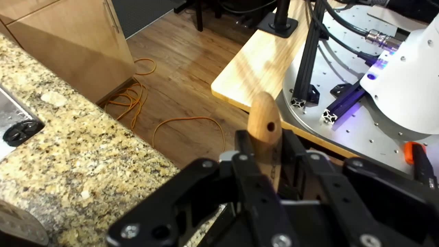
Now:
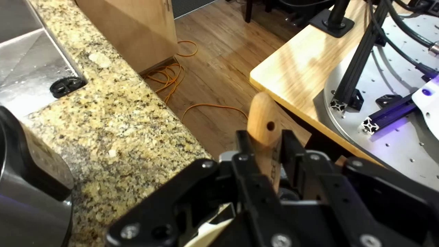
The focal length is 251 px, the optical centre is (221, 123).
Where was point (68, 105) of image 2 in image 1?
[27, 154]
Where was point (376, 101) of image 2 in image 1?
[331, 92]
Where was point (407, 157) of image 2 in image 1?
[367, 139]
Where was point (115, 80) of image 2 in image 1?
[74, 117]
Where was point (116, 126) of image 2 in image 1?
[84, 165]
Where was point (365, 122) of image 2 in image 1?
[325, 114]
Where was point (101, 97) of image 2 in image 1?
[62, 139]
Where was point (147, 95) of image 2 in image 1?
[112, 126]
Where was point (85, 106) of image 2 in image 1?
[47, 151]
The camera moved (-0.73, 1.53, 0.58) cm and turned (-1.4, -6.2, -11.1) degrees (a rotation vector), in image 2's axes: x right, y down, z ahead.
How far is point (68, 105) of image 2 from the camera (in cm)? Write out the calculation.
Match in image 1: (27, 154)
Lens distortion: small
Without the rotation = (27, 154) rotated by (1.4, 6.2, 11.1) degrees = (66, 113)
Parallax in y = 113 - 105 = 8 px, too small to triangulate
Depth by eye ~ 49.8 cm
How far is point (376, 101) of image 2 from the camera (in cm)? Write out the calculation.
Match in image 1: (331, 92)
Lens distortion: small
Without the rotation = (331, 92) rotated by (1.4, 6.2, 11.1) degrees = (370, 110)
Parallax in y = 110 - 101 = 9 px, too small to triangulate
Depth by eye ~ 45.8 cm
